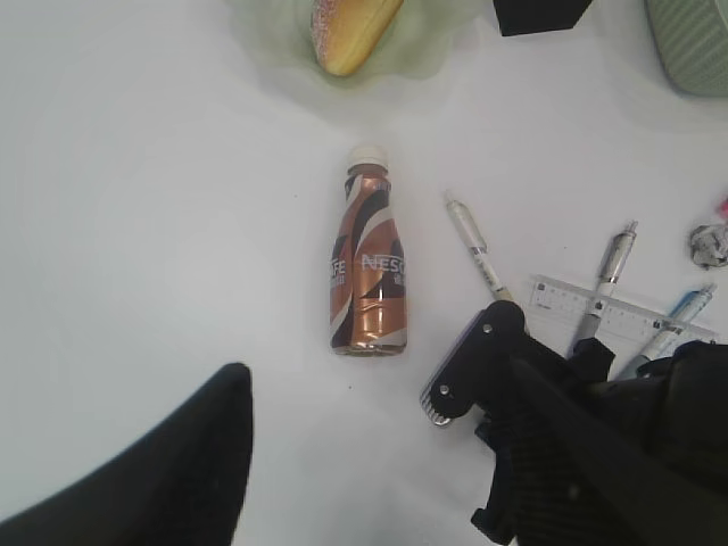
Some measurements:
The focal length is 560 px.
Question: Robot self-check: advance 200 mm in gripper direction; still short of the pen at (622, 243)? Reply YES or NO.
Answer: YES

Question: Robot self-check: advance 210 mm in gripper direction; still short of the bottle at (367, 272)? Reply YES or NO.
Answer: YES

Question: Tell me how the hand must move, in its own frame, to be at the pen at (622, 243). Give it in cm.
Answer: Right 21 cm, down 9 cm, forward 35 cm

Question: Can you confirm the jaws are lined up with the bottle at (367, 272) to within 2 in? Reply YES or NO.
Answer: NO

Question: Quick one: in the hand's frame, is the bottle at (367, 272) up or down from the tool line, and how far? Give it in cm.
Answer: Down 8 cm

